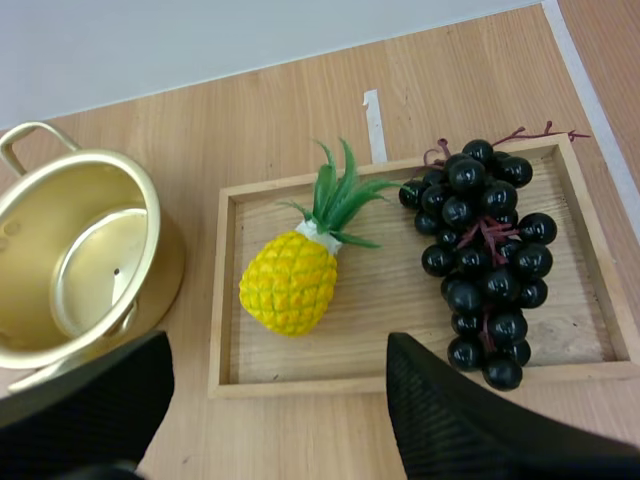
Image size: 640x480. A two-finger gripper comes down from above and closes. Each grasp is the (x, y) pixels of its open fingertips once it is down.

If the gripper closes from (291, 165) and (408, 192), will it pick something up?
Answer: No

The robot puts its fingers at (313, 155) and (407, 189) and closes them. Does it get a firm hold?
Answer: No

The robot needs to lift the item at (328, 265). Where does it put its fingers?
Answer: [[283, 228], [358, 274]]

